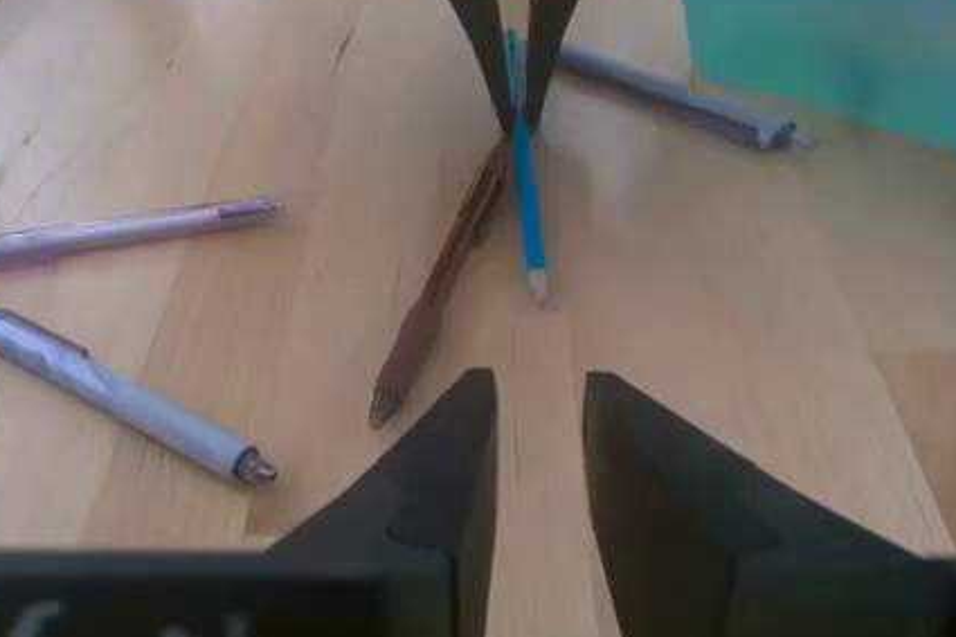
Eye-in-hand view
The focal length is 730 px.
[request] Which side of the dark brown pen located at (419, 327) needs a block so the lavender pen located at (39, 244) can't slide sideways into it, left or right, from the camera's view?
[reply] left
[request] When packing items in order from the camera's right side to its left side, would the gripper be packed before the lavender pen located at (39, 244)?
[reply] yes
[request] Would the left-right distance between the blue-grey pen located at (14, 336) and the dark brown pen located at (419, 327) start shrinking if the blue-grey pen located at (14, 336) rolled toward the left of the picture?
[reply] no
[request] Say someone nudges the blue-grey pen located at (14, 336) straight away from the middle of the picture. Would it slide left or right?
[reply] left
